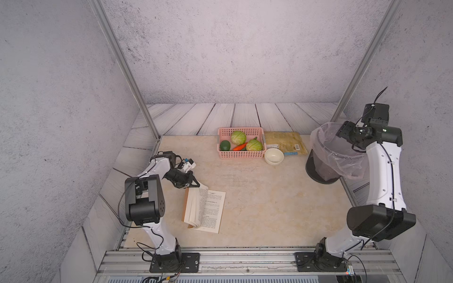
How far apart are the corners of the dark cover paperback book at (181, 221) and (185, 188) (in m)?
0.148
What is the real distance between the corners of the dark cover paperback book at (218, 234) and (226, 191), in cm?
20.7
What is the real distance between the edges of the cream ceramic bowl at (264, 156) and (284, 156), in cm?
11.5
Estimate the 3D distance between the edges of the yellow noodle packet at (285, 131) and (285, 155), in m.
0.199
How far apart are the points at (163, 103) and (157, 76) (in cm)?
17.0
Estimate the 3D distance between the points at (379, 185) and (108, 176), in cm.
97.1
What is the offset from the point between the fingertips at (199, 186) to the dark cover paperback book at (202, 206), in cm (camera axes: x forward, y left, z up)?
-6.7, -2.9, -8.2
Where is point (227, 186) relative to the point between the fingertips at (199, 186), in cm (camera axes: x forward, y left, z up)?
8.5, -14.2, -2.2
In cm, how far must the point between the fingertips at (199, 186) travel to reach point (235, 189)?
20.0
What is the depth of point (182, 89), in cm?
101.2
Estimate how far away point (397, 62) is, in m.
0.726
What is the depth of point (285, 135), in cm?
121.0
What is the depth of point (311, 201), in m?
0.923
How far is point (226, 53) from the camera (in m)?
0.869
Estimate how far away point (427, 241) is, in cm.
62.4
